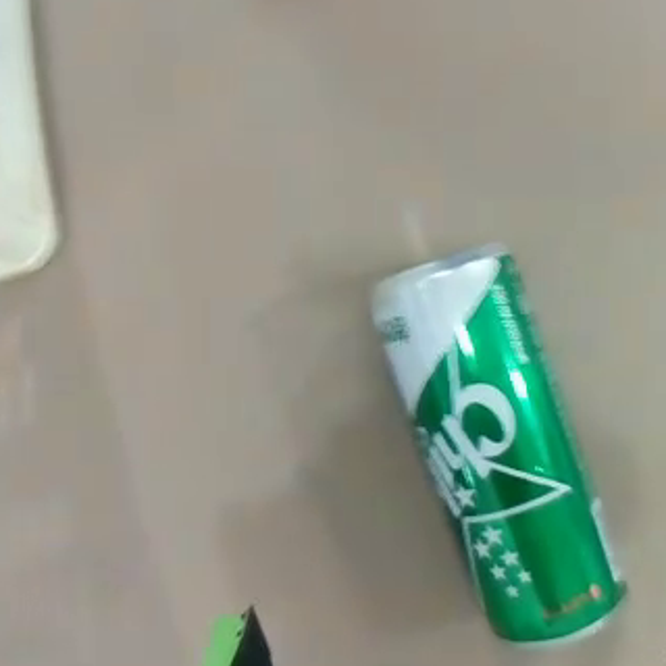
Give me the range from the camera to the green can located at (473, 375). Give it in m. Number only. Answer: 0.238
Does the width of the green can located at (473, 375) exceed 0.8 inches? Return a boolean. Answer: True
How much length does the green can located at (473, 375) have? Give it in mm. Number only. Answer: 135
